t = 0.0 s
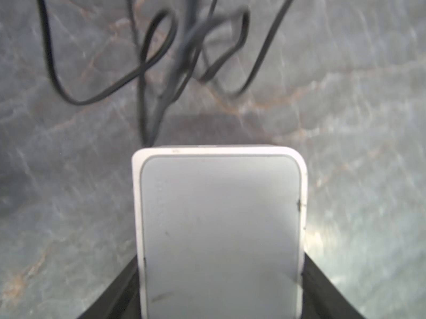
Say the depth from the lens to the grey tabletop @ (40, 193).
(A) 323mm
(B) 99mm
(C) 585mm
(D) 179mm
(B) 99mm
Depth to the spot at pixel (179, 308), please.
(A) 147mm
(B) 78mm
(B) 78mm
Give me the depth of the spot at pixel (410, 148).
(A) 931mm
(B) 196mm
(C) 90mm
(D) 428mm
(C) 90mm
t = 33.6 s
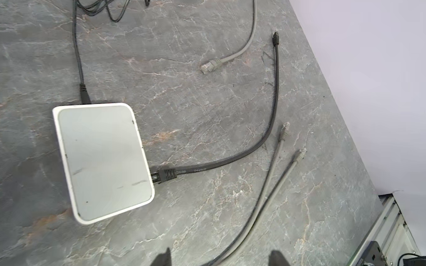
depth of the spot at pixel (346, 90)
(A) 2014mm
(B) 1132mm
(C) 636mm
(C) 636mm
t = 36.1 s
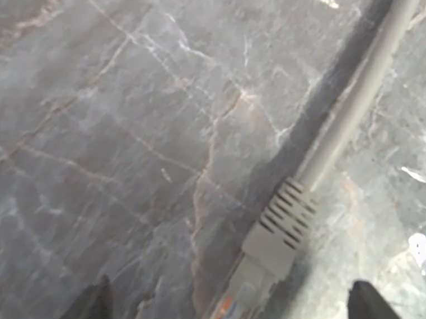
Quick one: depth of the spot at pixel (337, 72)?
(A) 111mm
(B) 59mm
(A) 111mm
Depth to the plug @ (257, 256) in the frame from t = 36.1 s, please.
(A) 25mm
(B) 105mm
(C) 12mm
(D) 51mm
(B) 105mm
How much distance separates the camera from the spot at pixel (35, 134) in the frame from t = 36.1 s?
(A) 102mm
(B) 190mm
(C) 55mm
(A) 102mm
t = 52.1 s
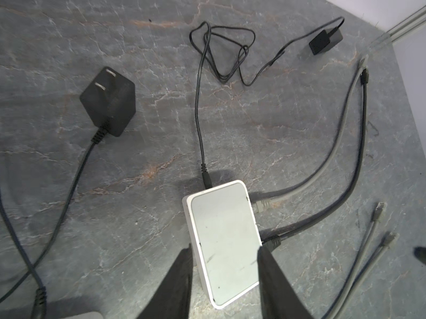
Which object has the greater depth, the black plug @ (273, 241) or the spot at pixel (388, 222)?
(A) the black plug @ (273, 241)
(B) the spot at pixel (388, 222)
(B) the spot at pixel (388, 222)
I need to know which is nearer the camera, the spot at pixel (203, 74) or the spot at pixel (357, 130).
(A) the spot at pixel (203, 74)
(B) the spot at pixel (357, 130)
(A) the spot at pixel (203, 74)
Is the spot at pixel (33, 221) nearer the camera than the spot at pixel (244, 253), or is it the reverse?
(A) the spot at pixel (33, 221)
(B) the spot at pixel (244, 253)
(A) the spot at pixel (33, 221)
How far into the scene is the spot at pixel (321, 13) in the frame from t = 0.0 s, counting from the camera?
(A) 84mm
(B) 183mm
(A) 84mm
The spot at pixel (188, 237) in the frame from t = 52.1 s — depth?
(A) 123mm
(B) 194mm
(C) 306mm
(B) 194mm
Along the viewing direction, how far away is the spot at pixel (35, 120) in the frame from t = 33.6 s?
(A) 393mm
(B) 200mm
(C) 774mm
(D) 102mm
(B) 200mm
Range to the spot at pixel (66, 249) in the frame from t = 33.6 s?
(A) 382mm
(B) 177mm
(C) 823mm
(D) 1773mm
(B) 177mm
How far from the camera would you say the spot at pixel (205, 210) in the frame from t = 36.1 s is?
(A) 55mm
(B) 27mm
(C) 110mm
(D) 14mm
(C) 110mm
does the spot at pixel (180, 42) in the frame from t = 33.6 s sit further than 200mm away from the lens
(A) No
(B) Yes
(B) Yes
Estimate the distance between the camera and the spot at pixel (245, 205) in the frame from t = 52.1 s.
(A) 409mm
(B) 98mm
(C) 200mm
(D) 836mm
(C) 200mm
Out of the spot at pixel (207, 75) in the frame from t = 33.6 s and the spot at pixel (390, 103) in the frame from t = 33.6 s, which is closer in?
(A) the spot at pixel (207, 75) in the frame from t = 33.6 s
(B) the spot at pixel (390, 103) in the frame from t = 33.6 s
(A) the spot at pixel (207, 75) in the frame from t = 33.6 s
